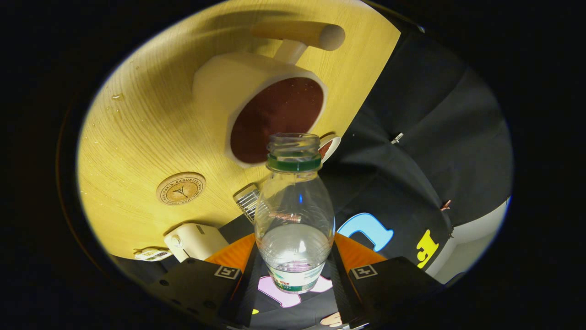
Input: How much distance separates the camera from the surface at (309, 220)? Use a full sentence.
Output: From the viewpoint of this photo, the surface at (309, 220) is 9.3 cm away.
Input: Which one is more distant from the lens: the surface at (212, 233) or the surface at (387, 90)? Use a full sentence.
Output: Of the surface at (212, 233) and the surface at (387, 90), the one farther from the camera is the surface at (387, 90).
Input: Which one is deeper in the image, the surface at (368, 179) or the surface at (362, 139)? Use a full sentence.
Output: Between the surface at (362, 139) and the surface at (368, 179), the one lying at greater depth is the surface at (362, 139).
Input: Straight-line distance, the surface at (368, 179) to the surface at (309, 220)? Use a full sentence.
Output: The distance separating the surface at (368, 179) and the surface at (309, 220) is roughly 77.3 cm.
Input: Who's farther from the camera here, the surface at (351, 163) or the surface at (315, 178)? Use a full sentence.
Output: Between the surface at (315, 178) and the surface at (351, 163), the one that lies farther from the camera is the surface at (351, 163).
